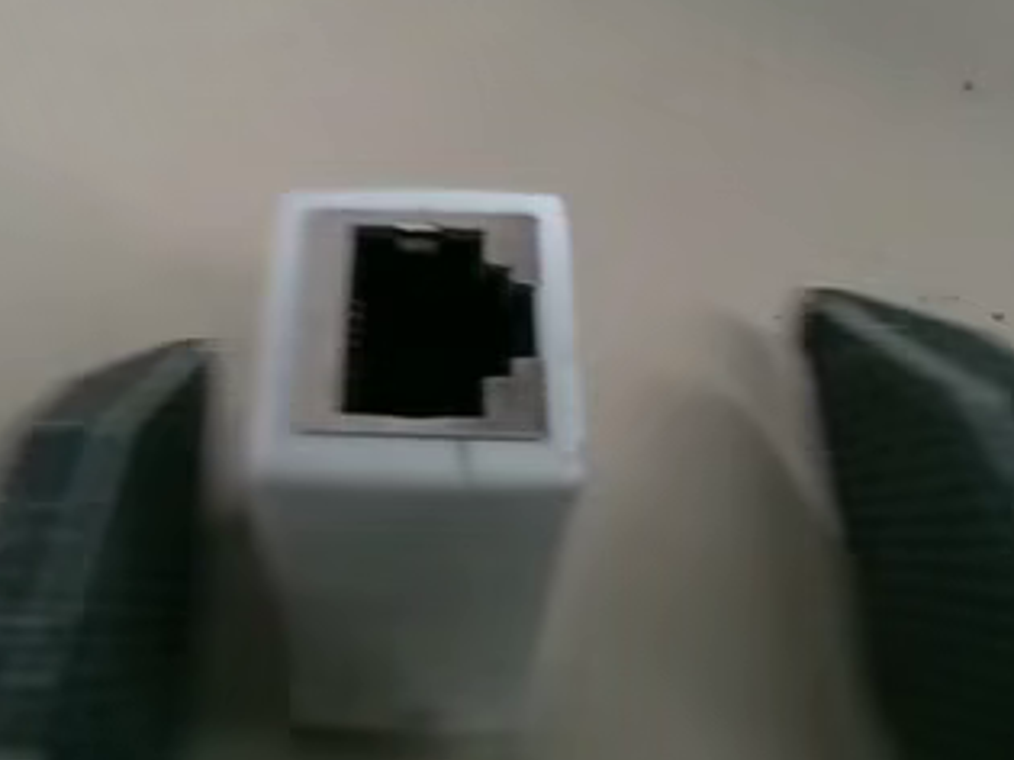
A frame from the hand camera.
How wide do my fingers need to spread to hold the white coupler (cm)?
1.8 centimetres
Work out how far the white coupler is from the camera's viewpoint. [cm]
7.3 centimetres
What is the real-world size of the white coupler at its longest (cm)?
3.8 centimetres
